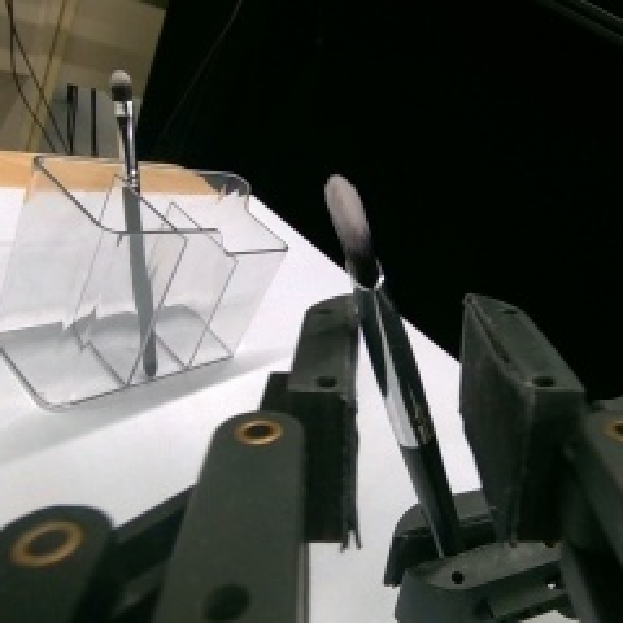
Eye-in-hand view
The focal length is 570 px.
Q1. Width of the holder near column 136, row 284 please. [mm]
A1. 128

